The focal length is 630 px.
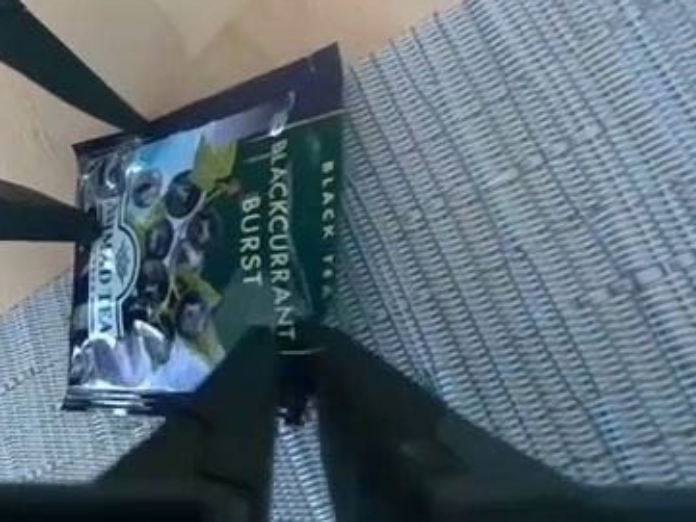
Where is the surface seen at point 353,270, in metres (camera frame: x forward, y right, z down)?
(0.113, 0.001, 0.002)

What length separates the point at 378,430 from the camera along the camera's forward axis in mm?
75

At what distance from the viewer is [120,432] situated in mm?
134

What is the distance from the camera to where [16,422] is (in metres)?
0.149

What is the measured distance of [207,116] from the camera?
0.127m

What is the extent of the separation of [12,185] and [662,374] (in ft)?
0.408

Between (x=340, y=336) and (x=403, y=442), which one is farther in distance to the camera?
(x=340, y=336)

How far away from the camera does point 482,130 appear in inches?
4.13

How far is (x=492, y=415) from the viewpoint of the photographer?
0.333ft

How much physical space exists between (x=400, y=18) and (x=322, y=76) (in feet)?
0.054

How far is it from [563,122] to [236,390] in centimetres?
6.4

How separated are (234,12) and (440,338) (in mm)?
79

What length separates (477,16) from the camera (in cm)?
10.6

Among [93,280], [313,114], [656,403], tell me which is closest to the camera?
[656,403]

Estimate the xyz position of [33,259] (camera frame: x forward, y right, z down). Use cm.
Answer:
(15.1, -8.2, -0.1)

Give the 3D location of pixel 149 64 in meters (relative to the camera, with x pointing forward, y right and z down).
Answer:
(0.138, -0.046, -0.046)

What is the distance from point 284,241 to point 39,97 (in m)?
0.090

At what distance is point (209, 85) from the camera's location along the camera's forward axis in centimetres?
12.9

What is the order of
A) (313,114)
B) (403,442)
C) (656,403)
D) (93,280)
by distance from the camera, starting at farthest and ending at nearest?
(93,280)
(313,114)
(656,403)
(403,442)

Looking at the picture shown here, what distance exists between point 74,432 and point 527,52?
0.125 meters

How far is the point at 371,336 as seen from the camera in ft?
0.363

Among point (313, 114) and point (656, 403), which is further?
point (313, 114)

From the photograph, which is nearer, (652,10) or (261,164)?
(652,10)
